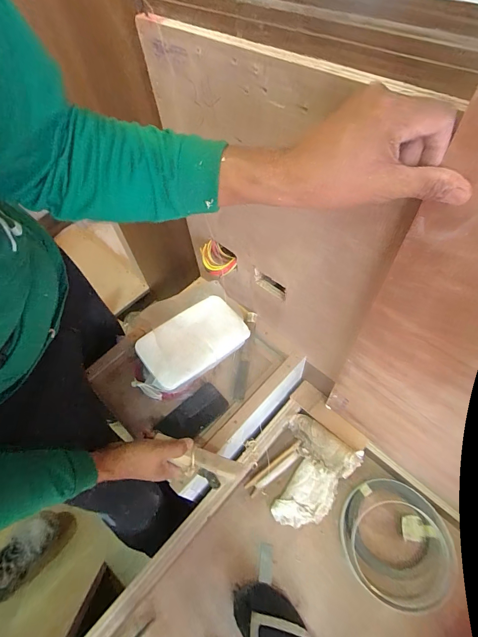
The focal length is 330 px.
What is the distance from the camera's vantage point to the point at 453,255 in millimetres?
322

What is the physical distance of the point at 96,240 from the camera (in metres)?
1.59

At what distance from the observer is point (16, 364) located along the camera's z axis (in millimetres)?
392

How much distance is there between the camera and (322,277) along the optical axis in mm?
513

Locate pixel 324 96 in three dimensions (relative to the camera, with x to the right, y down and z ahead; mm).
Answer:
(85, -221, 328)

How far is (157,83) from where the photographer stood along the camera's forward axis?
492 mm

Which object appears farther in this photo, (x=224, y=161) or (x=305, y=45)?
(x=305, y=45)

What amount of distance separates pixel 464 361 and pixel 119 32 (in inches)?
26.41

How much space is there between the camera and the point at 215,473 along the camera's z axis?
22.99 inches

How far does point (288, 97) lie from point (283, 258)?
9.62 inches

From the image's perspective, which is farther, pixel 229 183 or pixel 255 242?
pixel 255 242

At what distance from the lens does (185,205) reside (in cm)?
32.2

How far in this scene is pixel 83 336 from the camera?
30.14 inches

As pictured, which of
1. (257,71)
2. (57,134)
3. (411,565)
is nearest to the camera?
(57,134)

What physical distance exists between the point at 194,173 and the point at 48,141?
0.12 metres

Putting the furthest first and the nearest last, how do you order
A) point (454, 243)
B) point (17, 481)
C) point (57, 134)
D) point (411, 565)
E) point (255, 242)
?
point (411, 565)
point (255, 242)
point (17, 481)
point (454, 243)
point (57, 134)

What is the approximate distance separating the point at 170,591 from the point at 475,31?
3.098ft

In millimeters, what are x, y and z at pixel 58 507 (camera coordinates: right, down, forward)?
(-591, 620, 1079)

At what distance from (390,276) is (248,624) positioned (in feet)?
2.21

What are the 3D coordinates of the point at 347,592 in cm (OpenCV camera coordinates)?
(21.3, 54.0, 64.8)

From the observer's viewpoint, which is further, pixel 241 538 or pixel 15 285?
pixel 241 538

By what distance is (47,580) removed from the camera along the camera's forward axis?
42.02 inches

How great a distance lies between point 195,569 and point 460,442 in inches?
22.80
